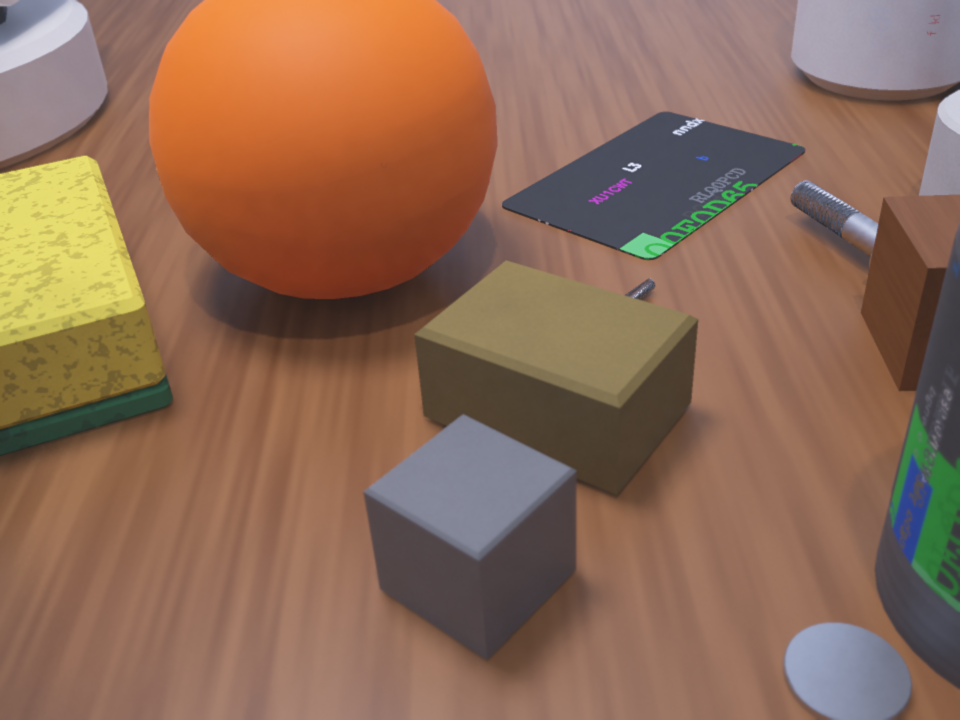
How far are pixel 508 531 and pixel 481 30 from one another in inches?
12.54

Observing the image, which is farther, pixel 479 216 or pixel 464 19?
pixel 464 19

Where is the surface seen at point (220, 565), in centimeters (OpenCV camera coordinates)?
(-4.8, 3.8, 18.6)

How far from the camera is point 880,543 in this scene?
0.569 feet

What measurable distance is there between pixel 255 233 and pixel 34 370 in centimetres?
5.3

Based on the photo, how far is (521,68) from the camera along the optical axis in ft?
1.27

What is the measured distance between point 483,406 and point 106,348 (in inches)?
3.16

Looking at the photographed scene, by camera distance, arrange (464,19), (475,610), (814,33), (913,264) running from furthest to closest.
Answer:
(464,19) → (814,33) → (913,264) → (475,610)

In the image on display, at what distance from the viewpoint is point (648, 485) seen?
19.6 cm

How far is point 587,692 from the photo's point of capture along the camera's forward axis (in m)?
0.16

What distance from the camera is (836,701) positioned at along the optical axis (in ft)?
0.50

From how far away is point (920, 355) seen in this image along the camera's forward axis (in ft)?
0.69

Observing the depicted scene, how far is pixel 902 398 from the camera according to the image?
8.40 inches

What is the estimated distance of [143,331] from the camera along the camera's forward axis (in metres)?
0.21

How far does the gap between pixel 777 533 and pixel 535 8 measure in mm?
325

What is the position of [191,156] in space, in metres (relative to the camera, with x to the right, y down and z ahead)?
(-0.062, -0.044, 0.217)

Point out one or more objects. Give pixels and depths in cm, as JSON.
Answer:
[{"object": "coin", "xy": [846, 674], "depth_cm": 15.7}, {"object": "card", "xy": [654, 183], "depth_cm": 30.0}]

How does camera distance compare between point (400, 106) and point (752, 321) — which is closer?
point (400, 106)
